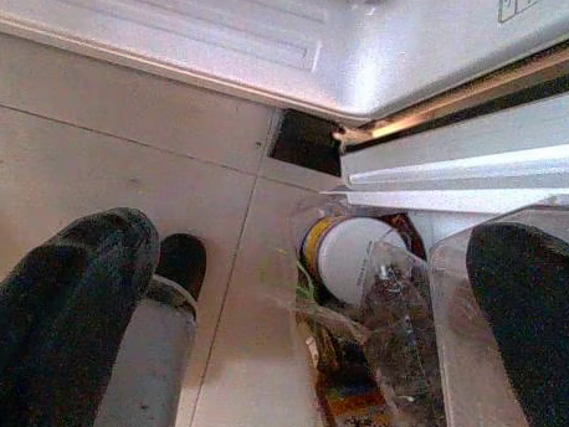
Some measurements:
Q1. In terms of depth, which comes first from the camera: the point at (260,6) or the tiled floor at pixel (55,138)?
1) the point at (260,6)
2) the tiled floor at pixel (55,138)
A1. 1

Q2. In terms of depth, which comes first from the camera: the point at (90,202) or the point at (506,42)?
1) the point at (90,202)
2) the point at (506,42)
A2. 2

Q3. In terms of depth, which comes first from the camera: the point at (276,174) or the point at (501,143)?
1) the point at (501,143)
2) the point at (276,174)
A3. 1

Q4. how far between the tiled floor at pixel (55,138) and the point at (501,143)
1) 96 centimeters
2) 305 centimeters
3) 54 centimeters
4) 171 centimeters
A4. 3

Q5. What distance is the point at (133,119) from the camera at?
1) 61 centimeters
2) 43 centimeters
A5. 1

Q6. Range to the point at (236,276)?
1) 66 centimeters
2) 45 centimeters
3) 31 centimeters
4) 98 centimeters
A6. 1

